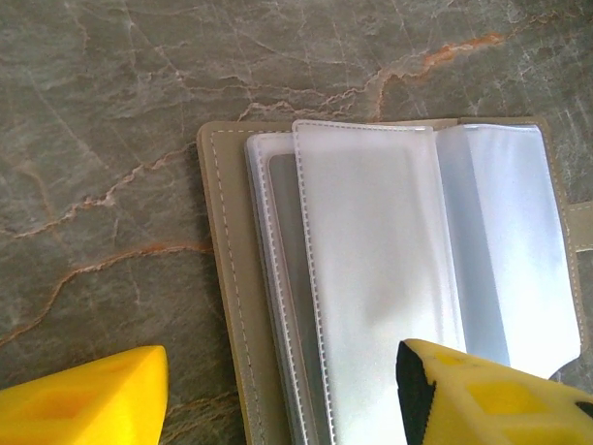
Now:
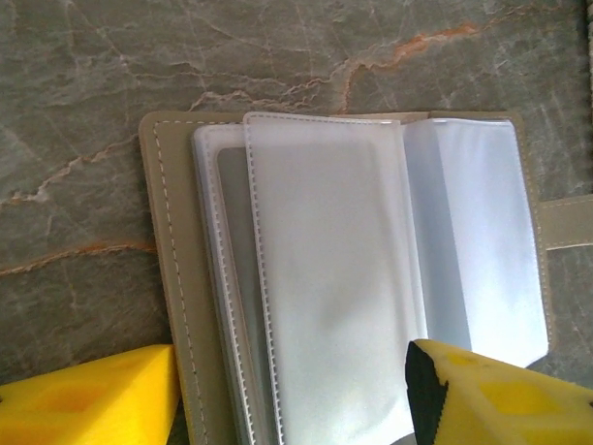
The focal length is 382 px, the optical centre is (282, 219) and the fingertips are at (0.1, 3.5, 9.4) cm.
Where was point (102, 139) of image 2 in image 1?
[161, 148]
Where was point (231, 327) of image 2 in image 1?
[283, 322]
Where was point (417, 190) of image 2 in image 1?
[450, 193]
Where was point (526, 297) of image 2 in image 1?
[558, 298]
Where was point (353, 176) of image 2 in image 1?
[391, 181]
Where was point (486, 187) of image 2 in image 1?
[516, 190]
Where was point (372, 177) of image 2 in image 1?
[409, 181]
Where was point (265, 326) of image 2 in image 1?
[315, 322]
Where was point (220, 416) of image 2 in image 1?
[273, 407]
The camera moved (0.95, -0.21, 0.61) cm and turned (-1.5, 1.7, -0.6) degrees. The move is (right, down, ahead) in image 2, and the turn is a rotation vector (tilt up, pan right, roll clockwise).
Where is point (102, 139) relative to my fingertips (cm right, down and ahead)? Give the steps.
Same point in image 1: (161, 148)
Lens distortion: small
Without the rotation = (161, 148) rotated by (1.5, -1.7, 0.6) degrees = (149, 135)
Parallax in x = 149 - 102 = 47 px
Pixels from centre = 149 - 282 = -133 px
Depth = (focal length * move right - pixels from centre * move ahead) / parallax = (382 * 0.95 - (-133) * 0.61) / 47 = (362.9 - (-81.13)) / 47 = 444.03 / 47 = 9.4 cm
Right of the camera = (x - centre x) * depth / focal length = (102 - 282) * 9.4 / 382 = -4.4 cm
Down from the camera = (y - centre y) * depth / focal length = (139 - 219) * 9.4 / 382 = -2.0 cm
From the fingertips = (right, down, depth) - fingertips = (-4.4, -2.0, 9.4) - (0.1, 3.5, 9.4) = (-4.5, -5.5, 0.0) cm
Would the fingertips close on that exact spot? no
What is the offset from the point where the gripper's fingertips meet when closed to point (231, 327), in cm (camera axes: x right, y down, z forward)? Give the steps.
Same point in image 1: (283, 322)
Lens distortion: small
Without the rotation = (283, 322) rotated by (1.5, -1.7, 0.6) degrees = (271, 311)
Parallax in x = 271 - 231 = 40 px
Pixels from centre = 271 - 282 = -11 px
Depth = (focal length * move right - pixels from centre * move ahead) / parallax = (382 * 0.95 - (-11) * 0.61) / 40 = (362.9 - (-6.71)) / 40 = 369.61 / 40 = 9.2 cm
Right of the camera = (x - centre x) * depth / focal length = (231 - 282) * 9.2 / 382 = -1.2 cm
Down from the camera = (y - centre y) * depth / focal length = (327 - 219) * 9.2 / 382 = 2.6 cm
From the fingertips = (right, down, depth) - fingertips = (-1.2, 2.6, 9.2) - (0.1, 3.5, 9.4) = (-1.3, -0.9, -0.2) cm
Would the fingertips close on that exact spot? yes
